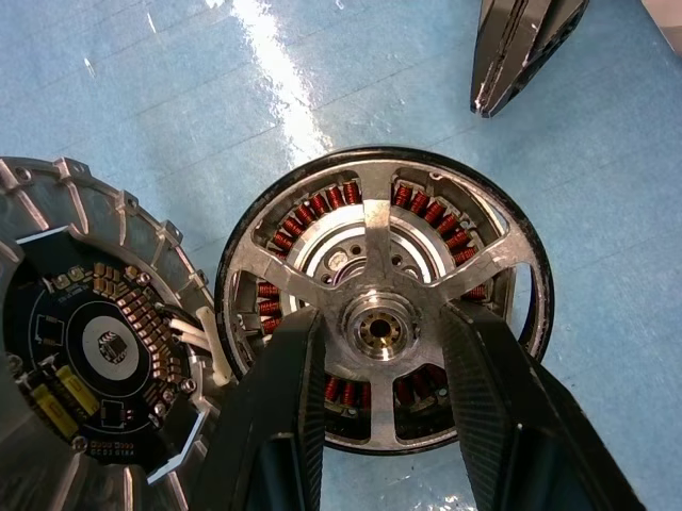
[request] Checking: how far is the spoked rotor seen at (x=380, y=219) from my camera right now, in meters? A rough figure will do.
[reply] about 0.10 meters
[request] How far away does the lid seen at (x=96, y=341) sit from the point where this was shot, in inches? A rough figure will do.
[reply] about 4 inches
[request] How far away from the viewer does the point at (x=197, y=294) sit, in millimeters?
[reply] about 118 millimeters
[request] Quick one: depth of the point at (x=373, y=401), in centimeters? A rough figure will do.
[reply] about 10 centimeters
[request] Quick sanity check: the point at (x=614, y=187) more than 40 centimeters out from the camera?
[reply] no
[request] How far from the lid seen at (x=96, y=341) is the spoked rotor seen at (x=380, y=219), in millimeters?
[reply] about 72 millimeters
